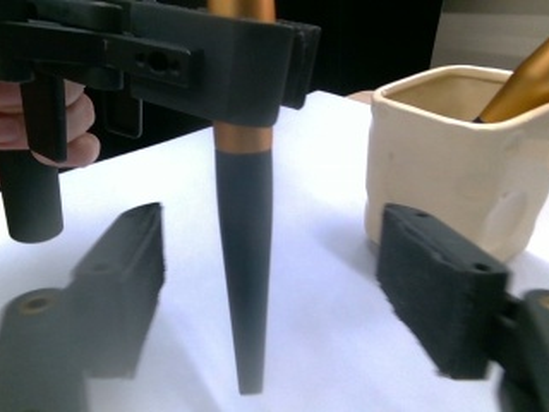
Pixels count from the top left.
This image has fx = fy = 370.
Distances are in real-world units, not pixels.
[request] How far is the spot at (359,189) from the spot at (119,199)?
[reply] roughly 23.4 cm
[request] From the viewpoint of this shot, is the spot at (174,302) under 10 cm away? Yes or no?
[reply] no
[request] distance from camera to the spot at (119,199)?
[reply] roughly 36.6 cm
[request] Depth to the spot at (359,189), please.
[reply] roughly 34.0 cm
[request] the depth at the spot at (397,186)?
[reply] roughly 22.4 cm
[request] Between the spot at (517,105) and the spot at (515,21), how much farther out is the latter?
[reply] roughly 106.4 cm
